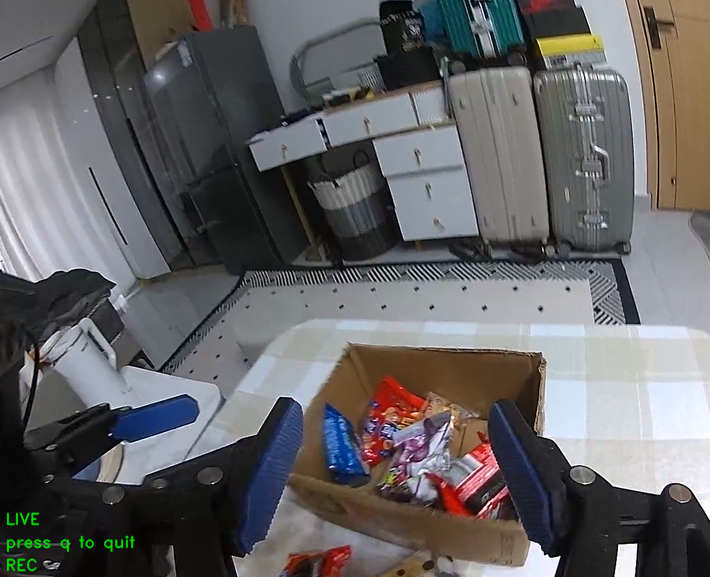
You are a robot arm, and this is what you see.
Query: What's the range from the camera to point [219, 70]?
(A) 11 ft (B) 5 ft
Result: B
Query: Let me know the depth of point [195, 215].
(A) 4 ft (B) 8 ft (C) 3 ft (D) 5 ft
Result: B
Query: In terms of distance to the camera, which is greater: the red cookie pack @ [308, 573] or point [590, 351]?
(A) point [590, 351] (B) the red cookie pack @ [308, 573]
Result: A
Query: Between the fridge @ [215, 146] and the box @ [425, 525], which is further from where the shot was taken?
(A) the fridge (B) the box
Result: A
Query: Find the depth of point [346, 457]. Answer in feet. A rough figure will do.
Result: 1 ft.
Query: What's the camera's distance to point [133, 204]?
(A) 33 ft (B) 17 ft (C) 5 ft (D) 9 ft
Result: D
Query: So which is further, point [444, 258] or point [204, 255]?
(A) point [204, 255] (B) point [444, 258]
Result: A
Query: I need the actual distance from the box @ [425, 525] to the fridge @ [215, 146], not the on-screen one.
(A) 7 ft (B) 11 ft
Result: A
